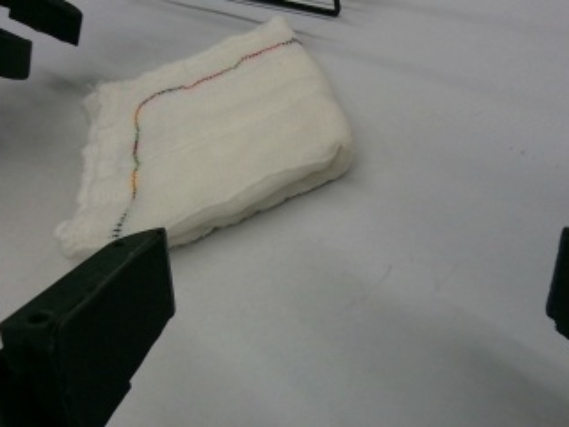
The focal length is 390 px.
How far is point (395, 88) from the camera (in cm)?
21.3
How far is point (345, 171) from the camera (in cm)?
18.2
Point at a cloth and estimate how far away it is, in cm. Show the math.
Pixel: (219, 136)
Edge pixels: (81, 187), (331, 92)
Apparent size = √((331 - 81)² + (187 - 92)²) = 267 px
True size ≈ 13.2 cm
Depth = focal length × true size / apparent size = 390 × 13.2 / 267 = 19.3 cm
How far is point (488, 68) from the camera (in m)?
0.208
